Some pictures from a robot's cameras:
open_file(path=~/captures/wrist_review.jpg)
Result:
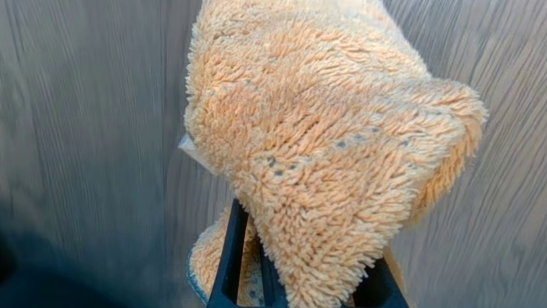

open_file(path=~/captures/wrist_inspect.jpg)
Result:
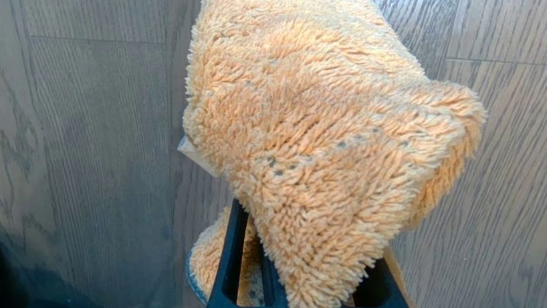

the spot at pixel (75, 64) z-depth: 39.8 cm
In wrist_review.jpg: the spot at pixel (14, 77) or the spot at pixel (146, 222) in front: the spot at pixel (14, 77)
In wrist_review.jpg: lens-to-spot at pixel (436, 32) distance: 37.8 cm
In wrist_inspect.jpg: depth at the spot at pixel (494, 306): 48.3 cm
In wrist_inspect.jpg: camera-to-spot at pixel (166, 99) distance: 40.8 cm
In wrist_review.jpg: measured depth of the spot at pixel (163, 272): 48.4 cm
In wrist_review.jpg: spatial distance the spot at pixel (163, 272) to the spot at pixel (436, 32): 36.8 cm
